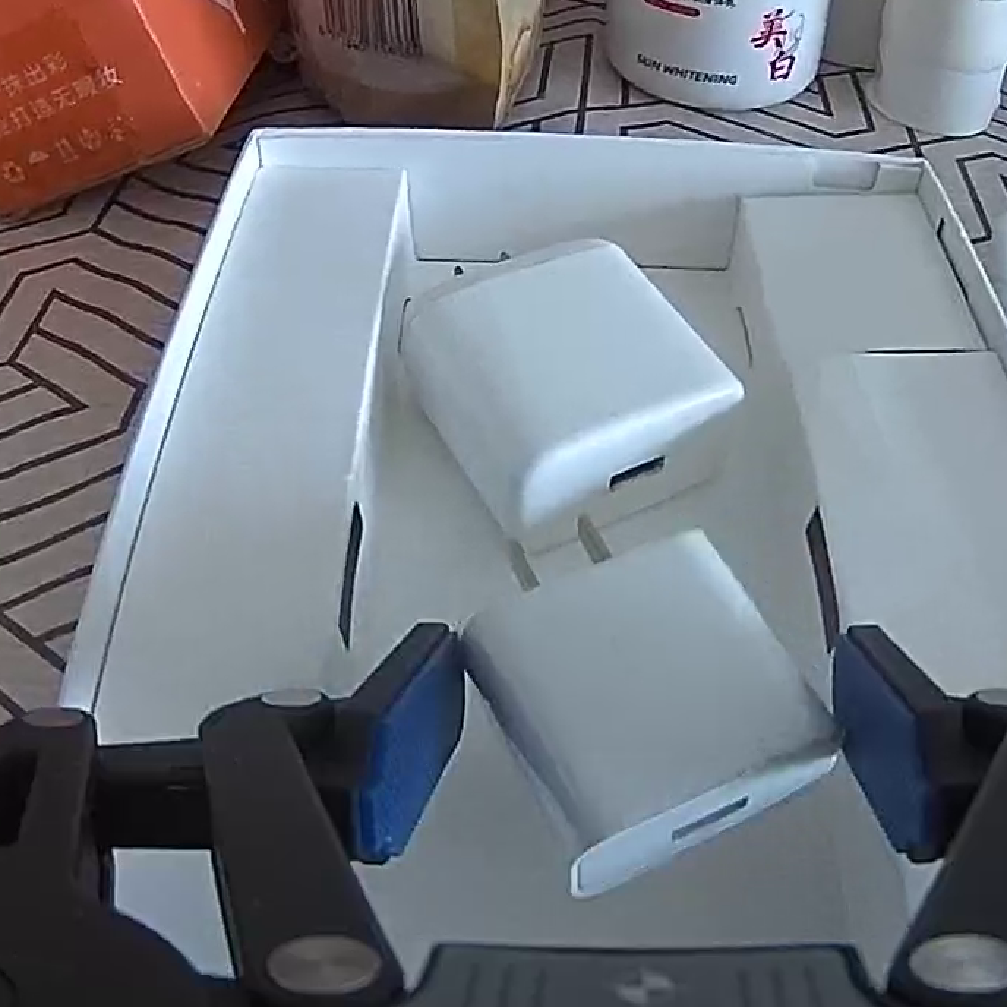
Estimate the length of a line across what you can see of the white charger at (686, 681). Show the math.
Physical span ≈ 3.6 cm
Opposite edges: (526, 759), (774, 640)
Span in the image = sqrt((774 - 526)^2 + (759 - 640)^2) = 275 px
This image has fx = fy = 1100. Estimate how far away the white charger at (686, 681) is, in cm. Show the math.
Depth = focal length * physical span / span in the image = 1100 * 3.6 / 275 = 14.4 cm
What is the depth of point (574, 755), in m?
0.131
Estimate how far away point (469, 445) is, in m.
0.212
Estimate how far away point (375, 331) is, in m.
0.221
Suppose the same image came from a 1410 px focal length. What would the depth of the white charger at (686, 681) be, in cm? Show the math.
Depth = focal length * physical span / span in the image = 1410 * 3.6 / 275 = 18.5 cm
